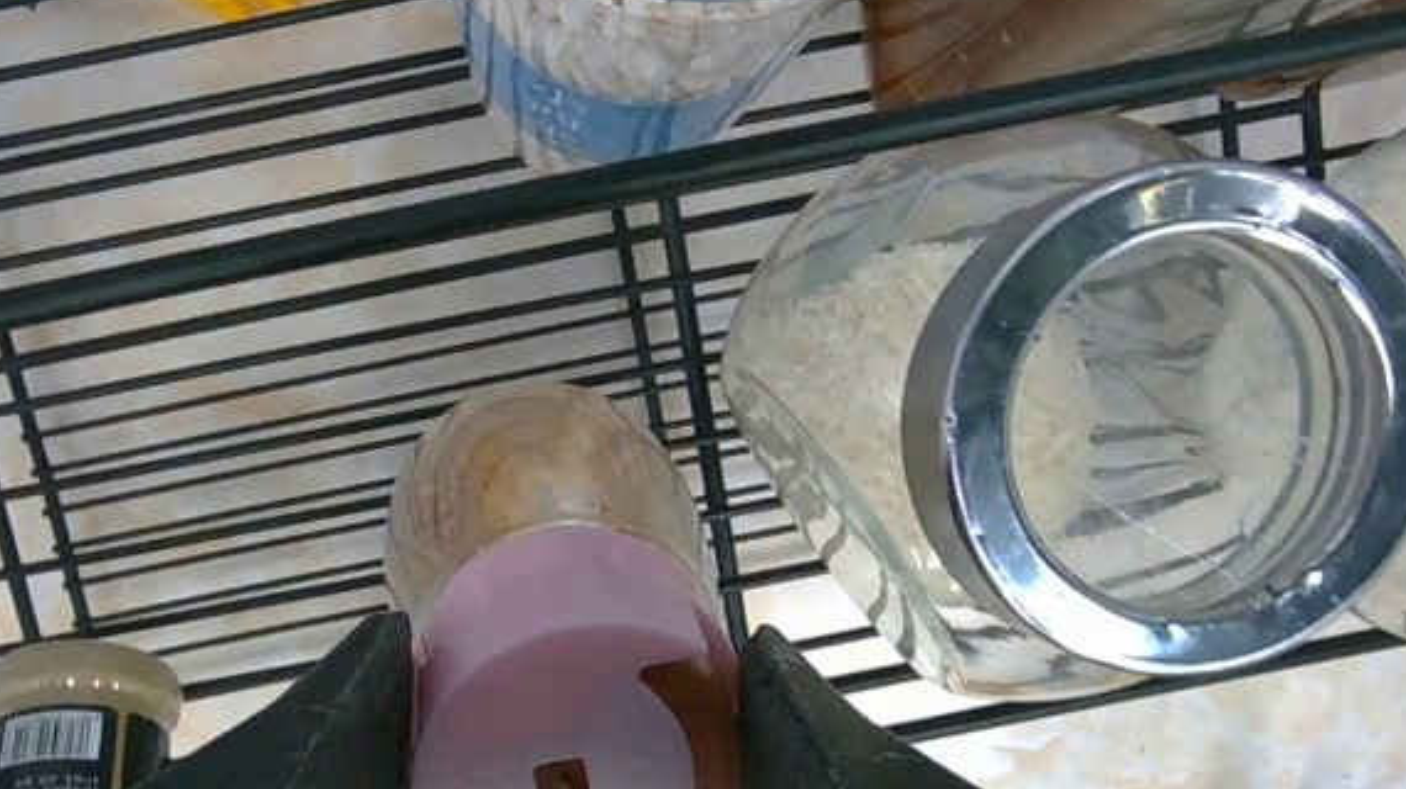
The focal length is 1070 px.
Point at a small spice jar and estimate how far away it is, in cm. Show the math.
Pixel: (578, 755)
Opposite edges: (417, 677), (726, 641)
Span in the image = sqrt((726 - 417)**2 + (677 - 641)**2) = 311 px
Real span ~ 3.8 cm
Distance = focal length * real span / span in the image = 1070 * 3.8 / 311 = 13.1 cm
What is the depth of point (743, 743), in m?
0.131
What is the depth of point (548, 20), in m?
0.132
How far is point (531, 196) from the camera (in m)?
0.134
